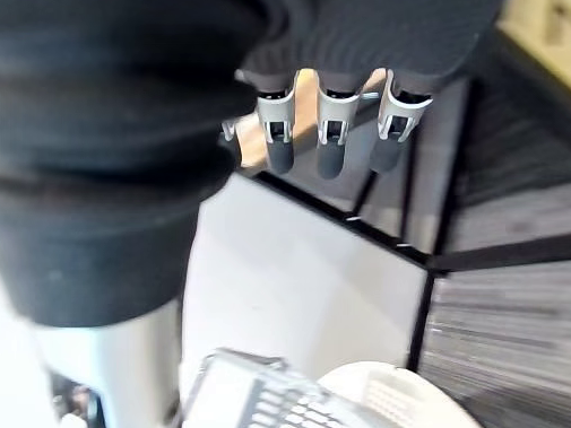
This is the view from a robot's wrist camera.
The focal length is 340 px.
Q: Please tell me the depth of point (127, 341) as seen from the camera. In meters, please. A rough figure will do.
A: 0.08
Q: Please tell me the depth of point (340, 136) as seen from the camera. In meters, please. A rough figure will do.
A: 0.17
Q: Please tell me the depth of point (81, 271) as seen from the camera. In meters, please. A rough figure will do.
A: 0.06
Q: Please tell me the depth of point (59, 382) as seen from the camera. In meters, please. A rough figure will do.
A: 0.09
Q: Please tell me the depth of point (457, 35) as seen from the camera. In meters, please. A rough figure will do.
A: 0.07
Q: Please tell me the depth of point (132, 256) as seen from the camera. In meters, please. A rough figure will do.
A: 0.07
